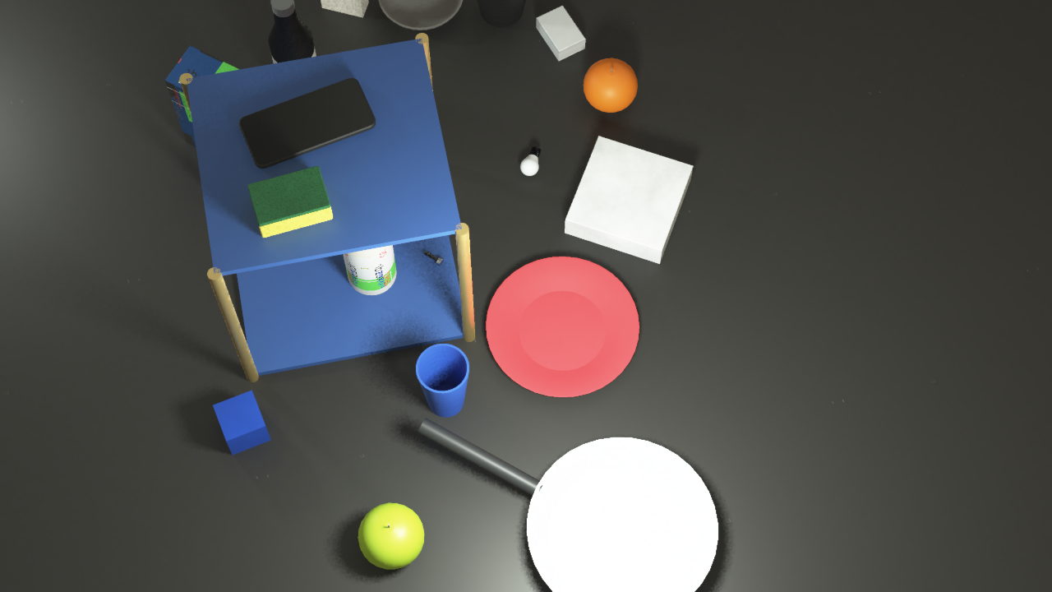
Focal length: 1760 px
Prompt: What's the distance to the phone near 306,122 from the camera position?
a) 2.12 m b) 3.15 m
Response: a

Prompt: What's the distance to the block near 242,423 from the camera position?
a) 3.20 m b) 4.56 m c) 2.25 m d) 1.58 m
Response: c

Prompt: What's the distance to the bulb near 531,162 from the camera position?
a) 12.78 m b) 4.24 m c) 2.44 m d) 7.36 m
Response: c

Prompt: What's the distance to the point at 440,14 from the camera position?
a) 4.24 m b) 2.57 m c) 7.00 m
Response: b

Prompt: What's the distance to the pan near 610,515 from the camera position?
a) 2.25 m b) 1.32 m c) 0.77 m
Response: a

